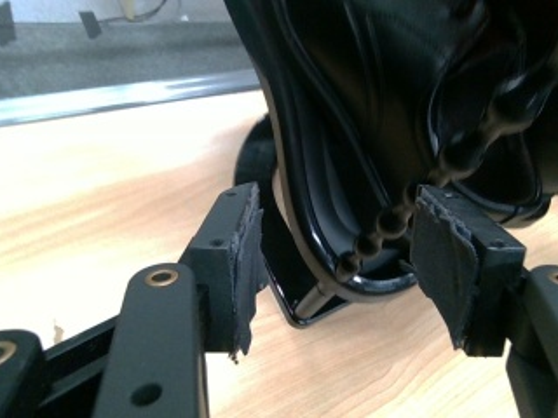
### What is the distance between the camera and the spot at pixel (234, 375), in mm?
300 mm

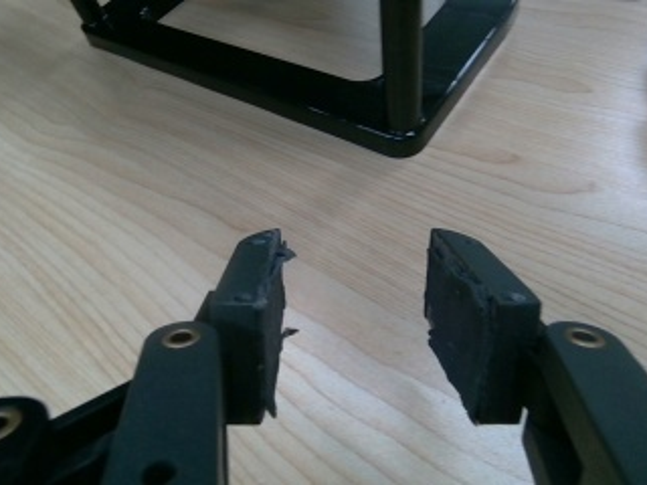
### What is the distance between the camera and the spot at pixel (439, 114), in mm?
211 mm

